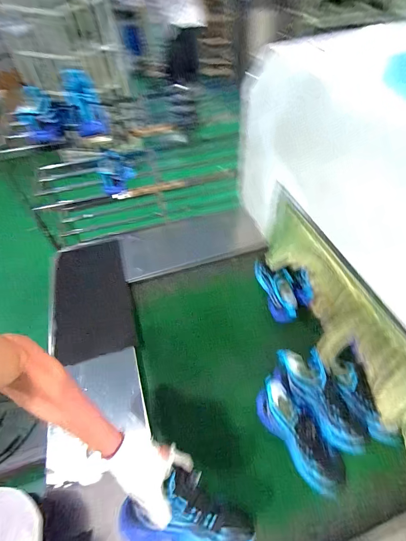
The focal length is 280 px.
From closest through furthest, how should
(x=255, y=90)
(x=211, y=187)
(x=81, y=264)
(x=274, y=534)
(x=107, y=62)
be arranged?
(x=274, y=534) < (x=255, y=90) < (x=81, y=264) < (x=211, y=187) < (x=107, y=62)

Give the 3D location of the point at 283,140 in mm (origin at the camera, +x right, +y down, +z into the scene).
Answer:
(313, -506, 1077)

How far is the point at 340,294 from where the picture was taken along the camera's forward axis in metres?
0.693

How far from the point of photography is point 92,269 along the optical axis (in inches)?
40.80

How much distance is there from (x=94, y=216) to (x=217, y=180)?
0.636 metres

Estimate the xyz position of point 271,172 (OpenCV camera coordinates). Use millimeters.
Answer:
(305, -436, 1228)

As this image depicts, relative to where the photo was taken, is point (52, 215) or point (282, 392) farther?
point (52, 215)

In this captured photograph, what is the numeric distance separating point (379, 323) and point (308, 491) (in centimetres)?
40.2

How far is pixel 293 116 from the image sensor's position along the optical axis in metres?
0.964

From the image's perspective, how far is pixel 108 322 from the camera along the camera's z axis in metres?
0.946

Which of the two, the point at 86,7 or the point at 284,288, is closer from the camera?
the point at 284,288

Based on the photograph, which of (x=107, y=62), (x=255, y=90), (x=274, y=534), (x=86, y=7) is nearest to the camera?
(x=274, y=534)

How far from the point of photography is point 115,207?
1402 millimetres

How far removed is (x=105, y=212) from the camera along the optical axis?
138.6cm

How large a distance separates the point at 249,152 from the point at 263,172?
0.121 metres

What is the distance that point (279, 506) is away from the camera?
0.600m

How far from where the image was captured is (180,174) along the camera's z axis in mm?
1216

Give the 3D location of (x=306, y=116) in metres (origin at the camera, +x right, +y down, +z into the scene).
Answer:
(0.361, -0.537, 0.969)

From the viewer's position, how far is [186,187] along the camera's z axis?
1.385 metres

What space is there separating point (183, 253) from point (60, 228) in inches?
26.94

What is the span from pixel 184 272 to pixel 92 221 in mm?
649

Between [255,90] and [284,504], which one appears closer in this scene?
[284,504]

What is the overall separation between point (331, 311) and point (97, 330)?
28.91 inches
